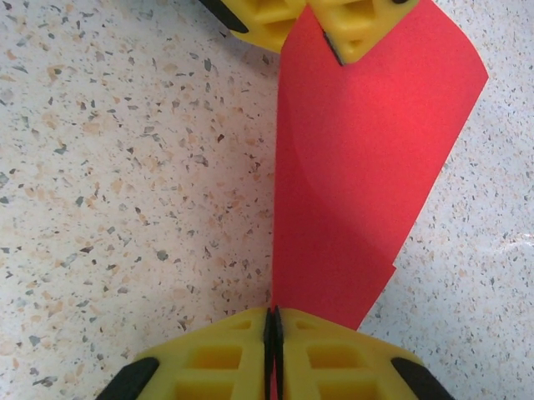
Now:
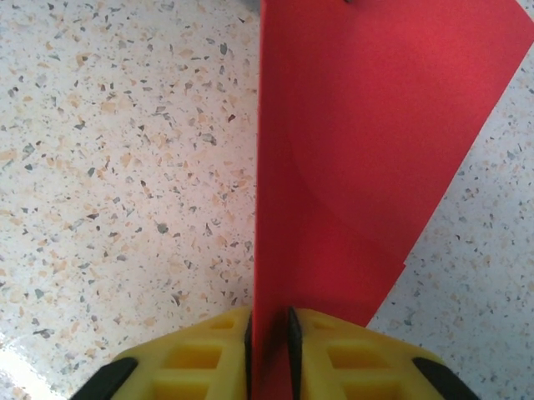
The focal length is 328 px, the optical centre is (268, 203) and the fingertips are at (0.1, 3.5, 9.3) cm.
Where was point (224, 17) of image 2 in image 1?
[206, 30]
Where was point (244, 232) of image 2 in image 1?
[241, 251]
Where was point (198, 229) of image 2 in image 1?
[198, 253]
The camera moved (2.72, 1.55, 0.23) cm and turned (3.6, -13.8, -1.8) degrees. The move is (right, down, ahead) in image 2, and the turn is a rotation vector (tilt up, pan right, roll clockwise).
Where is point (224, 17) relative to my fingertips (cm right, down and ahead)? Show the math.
Same point in image 1: (206, 30)
Lens distortion: small
Without the rotation = (206, 30) rotated by (-3.6, 13.8, 1.8) degrees = (291, 57)
Disparity in x = 291 − 224 = 67 px
Pixels from centre = 291 − 268 = 23 px
Depth = (focal length × move right − pixels from centre × move ahead) / disparity = (328 × 2.72 − 23 × 0.23) / 67 = (892.16 − 5.29) / 67 = 886.87 / 67 = 13.2 cm
Right of the camera = (x − centre x) × depth / focal length = (224 − 268) × 13.2 / 328 = -1.8 cm
Down from the camera = (y − centre y) × depth / focal length = (17 − 203) × 13.2 / 328 = -7.5 cm
Offset = (right, down, depth) − fingertips = (-1.8, -7.5, 13.2) − (0.1, 3.5, 9.3) = (-1.9, -11.0, 3.9) cm
Would closing now pinch that exact spot? no
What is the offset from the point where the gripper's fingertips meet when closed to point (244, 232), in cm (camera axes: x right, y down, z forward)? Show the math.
Same point in image 1: (241, 251)
Lens distortion: small
Without the rotation = (241, 251) rotated by (-3.6, 13.8, 1.8) degrees = (319, 273)
Disparity in x = 319 − 244 = 75 px
Pixels from centre = 319 − 268 = 51 px
Depth = (focal length × move right − pixels from centre × move ahead) / disparity = (328 × 2.72 − 51 × 0.23) / 75 = (892.16 − 11.73) / 75 = 880.43 / 75 = 11.7 cm
Right of the camera = (x − centre x) × depth / focal length = (244 − 268) × 11.7 / 328 = -0.9 cm
Down from the camera = (y − centre y) × depth / focal length = (232 − 203) × 11.7 / 328 = 1.0 cm
Offset = (right, down, depth) − fingertips = (-0.9, 1.0, 11.7) − (0.1, 3.5, 9.3) = (-1.0, -2.5, 2.4) cm
Would closing now pinch that exact spot? no
